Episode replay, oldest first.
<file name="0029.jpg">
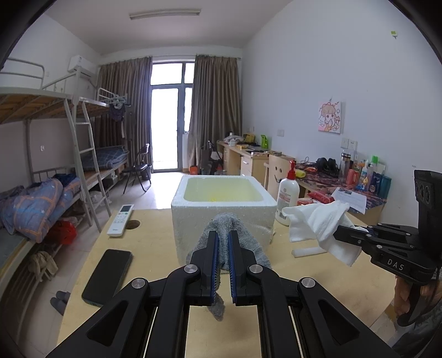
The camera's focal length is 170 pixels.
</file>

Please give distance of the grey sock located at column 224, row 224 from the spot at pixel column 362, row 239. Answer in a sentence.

The distance from the grey sock located at column 224, row 224 to the spot at pixel column 362, row 239 is 6 inches.

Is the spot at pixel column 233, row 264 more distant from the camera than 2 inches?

yes

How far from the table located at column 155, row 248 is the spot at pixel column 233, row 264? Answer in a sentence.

distance from the spot at pixel column 233, row 264 to the table located at column 155, row 248 is roughly 14 inches

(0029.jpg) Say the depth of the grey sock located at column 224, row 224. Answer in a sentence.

By my estimate, the grey sock located at column 224, row 224 is 5 inches from the camera.

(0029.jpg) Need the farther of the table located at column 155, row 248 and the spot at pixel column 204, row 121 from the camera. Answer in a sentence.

Looking at the table located at column 155, row 248 and the spot at pixel column 204, row 121, the one further back is the spot at pixel column 204, row 121.

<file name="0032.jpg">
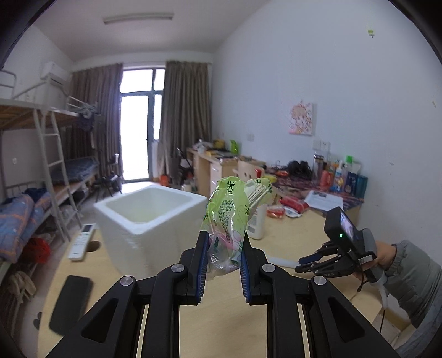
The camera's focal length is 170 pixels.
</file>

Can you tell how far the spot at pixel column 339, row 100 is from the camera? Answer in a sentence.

The camera is separated from the spot at pixel column 339, row 100 by 37 inches.

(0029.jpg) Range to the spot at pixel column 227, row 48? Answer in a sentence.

The spot at pixel column 227, row 48 sits 115 inches from the camera.

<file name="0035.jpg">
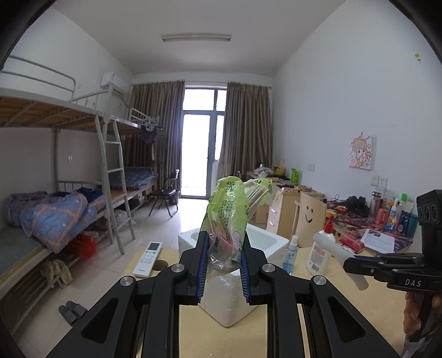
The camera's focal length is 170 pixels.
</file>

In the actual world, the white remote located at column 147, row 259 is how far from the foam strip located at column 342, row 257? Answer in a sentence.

The distance separating the white remote located at column 147, row 259 and the foam strip located at column 342, row 257 is roughly 19 inches.

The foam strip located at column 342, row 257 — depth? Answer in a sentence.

By my estimate, the foam strip located at column 342, row 257 is 6 inches from the camera.

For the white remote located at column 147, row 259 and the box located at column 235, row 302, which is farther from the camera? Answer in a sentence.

Of the pair the white remote located at column 147, row 259 and the box located at column 235, row 302, the one farther out is the white remote.

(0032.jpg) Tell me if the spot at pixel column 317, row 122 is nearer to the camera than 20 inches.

no

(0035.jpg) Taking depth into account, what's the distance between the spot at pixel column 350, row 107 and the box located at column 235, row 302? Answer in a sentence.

The box located at column 235, row 302 lies at a distance from the spot at pixel column 350, row 107 of about 75 inches.

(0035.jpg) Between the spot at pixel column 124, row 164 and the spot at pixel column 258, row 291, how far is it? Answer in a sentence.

The vector from the spot at pixel column 258, row 291 to the spot at pixel column 124, row 164 has a length of 166 inches.

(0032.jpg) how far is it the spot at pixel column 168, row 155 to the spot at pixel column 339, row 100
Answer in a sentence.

The estimated distance from the spot at pixel column 339, row 100 to the spot at pixel column 168, row 155 is 125 inches.

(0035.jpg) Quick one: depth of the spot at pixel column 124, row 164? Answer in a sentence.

The image puts the spot at pixel column 124, row 164 at a depth of 138 inches.

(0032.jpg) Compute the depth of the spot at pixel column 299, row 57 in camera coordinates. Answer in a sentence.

Relative to the camera, the spot at pixel column 299, row 57 sits at a depth of 46 inches.

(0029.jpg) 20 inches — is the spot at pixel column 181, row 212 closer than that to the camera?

yes

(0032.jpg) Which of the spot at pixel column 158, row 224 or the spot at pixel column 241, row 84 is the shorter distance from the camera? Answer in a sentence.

The spot at pixel column 158, row 224 and the spot at pixel column 241, row 84 differ in depth, and the closer of them is the spot at pixel column 158, row 224.

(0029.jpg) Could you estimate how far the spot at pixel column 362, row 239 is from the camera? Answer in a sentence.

The spot at pixel column 362, row 239 lies at roughly 6 inches from the camera.

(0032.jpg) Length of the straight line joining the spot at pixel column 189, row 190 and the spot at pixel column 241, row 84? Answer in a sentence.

The direct distance between the spot at pixel column 189, row 190 and the spot at pixel column 241, row 84 works out to 75 inches.

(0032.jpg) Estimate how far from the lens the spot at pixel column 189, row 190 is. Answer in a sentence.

The camera sees the spot at pixel column 189, row 190 at a depth of 111 inches.

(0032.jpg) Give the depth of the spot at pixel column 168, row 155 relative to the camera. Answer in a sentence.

Along the camera's viewing axis, the spot at pixel column 168, row 155 is 133 inches out.

